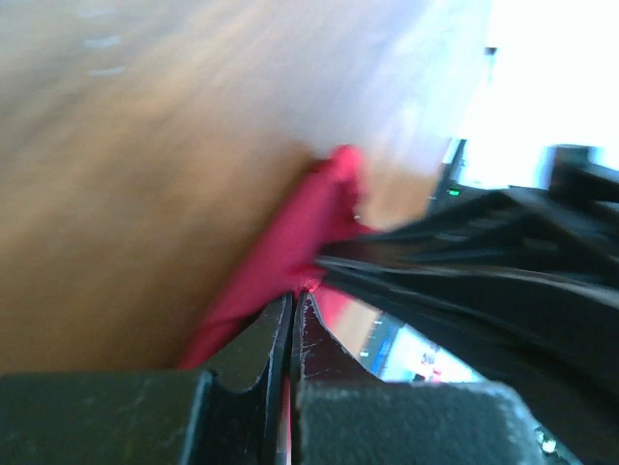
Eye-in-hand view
Please compute the straight-line distance between the spot at pixel (58, 173) and the spot at pixel (594, 441).
[A] 27.6 cm [B] 13.0 cm
-> [B] 13.0 cm
please estimate depth for the spot at pixel (594, 441)
[A] 12.1 cm [B] 8.6 cm
-> [B] 8.6 cm
Distance of the spot at pixel (441, 348) from the lens?
[A] 7.2 cm [B] 12.3 cm
-> [B] 12.3 cm
Looking at this photo, what's the depth of the spot at pixel (72, 58)?
[A] 7.0 cm [B] 13.0 cm
-> [A] 7.0 cm
Please compute the straight-line distance between the spot at pixel (72, 58) and the spot at pixel (89, 241).
[A] 5.3 cm [B] 3.7 cm
-> [B] 3.7 cm
Depth of the spot at pixel (89, 241) from the viewer?
[A] 14.0 cm [B] 8.3 cm
-> [B] 8.3 cm
